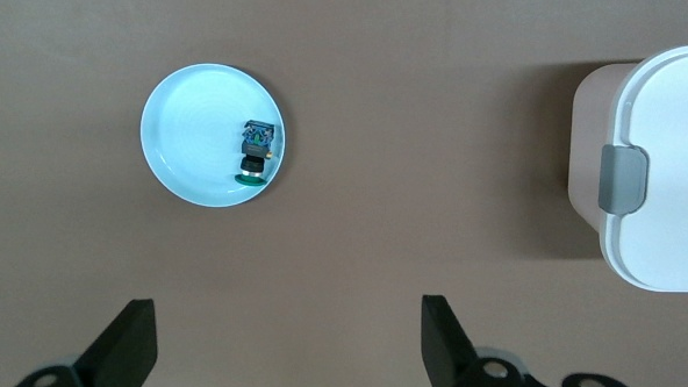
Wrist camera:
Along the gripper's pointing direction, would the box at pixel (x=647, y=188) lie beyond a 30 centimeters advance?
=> No
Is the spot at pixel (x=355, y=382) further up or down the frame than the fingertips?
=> Down
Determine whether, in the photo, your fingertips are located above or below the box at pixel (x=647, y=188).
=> Below
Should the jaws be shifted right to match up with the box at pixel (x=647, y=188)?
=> Yes
